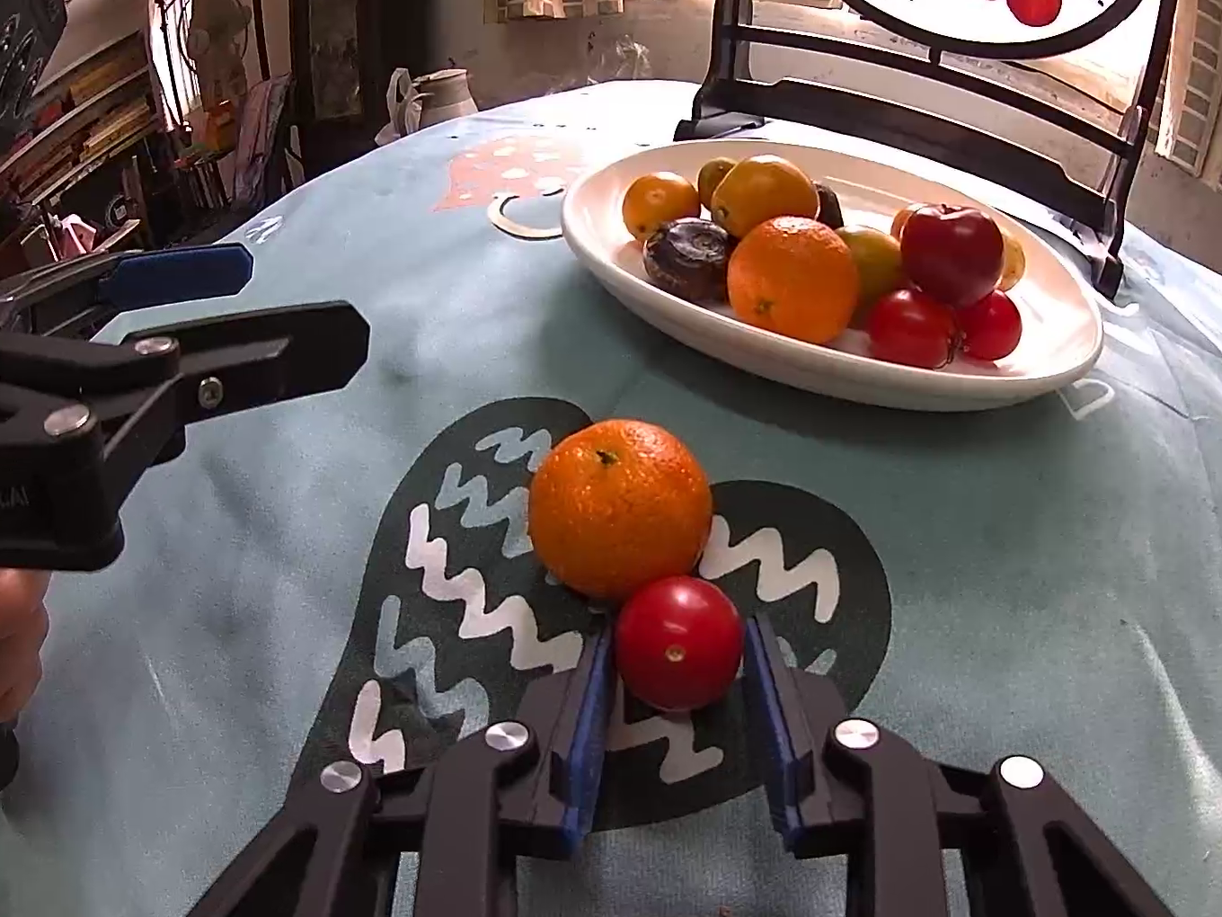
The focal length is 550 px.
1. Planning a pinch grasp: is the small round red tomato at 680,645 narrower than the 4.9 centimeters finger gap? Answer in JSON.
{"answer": true}
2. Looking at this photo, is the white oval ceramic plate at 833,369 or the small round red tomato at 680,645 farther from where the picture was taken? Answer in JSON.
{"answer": "white oval ceramic plate"}
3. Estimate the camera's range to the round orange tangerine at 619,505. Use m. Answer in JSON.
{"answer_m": 0.117}
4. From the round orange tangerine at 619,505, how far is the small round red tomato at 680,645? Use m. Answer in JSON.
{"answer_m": 0.033}
